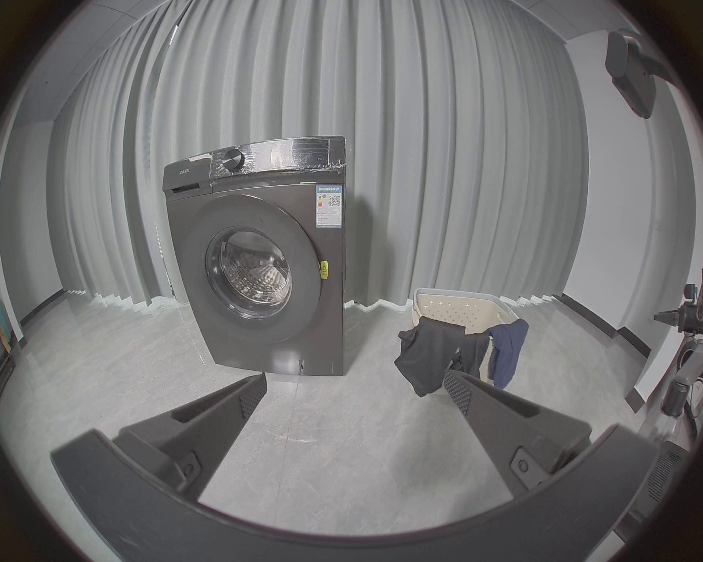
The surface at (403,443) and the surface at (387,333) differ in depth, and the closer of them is the surface at (403,443).
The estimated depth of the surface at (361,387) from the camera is 70.0 cm.
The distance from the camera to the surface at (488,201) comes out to 101.2 cm.
